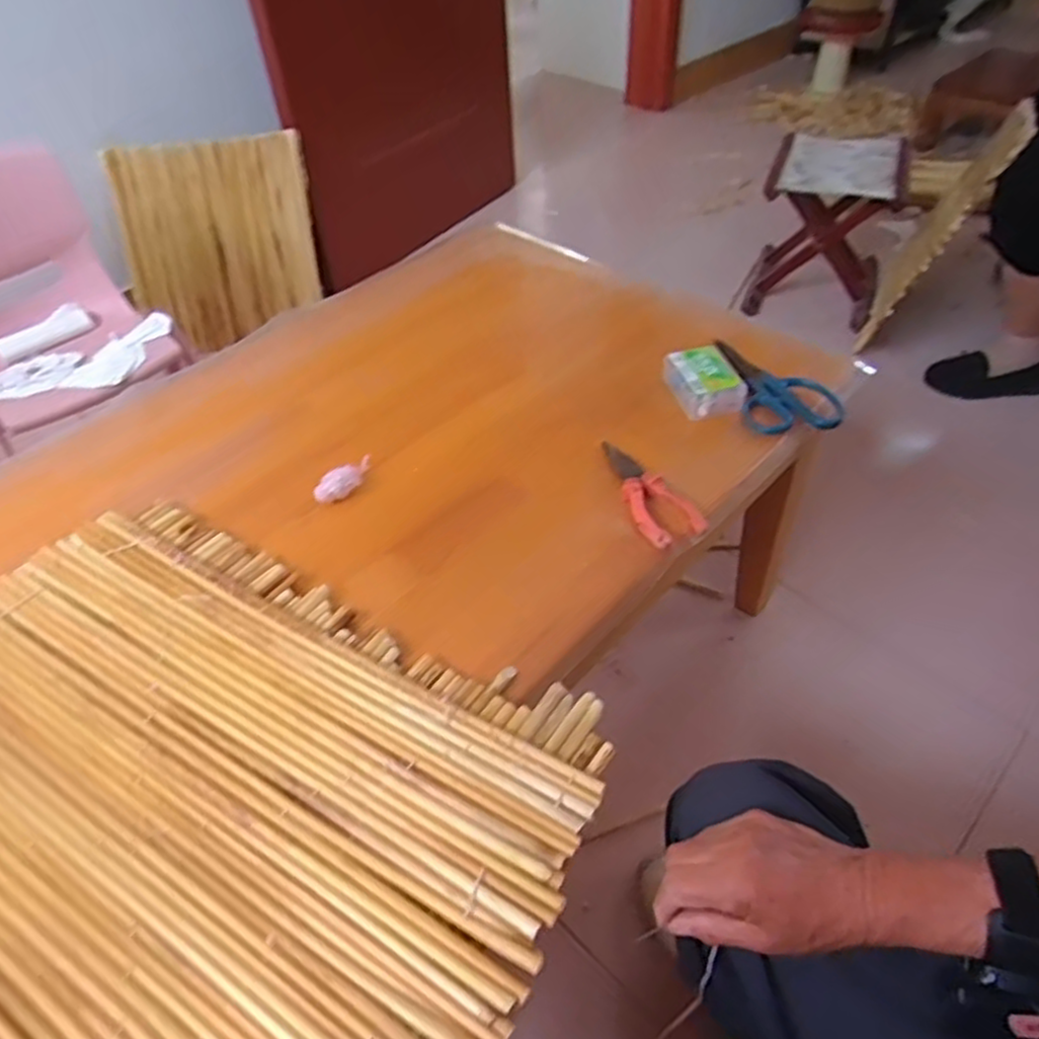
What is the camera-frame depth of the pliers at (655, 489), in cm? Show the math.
Edges: (601, 448), (706, 529)
True span parallel to the image plane ≈ 12.4 cm
Span in pixels = √((706 − 601)² + (529 − 448)²) = 133 px
Focal length ≈ 730 px
Distance = focal length × true span ÷ span in pixels = 730 × 12.4 ÷ 133 = 68.1 cm
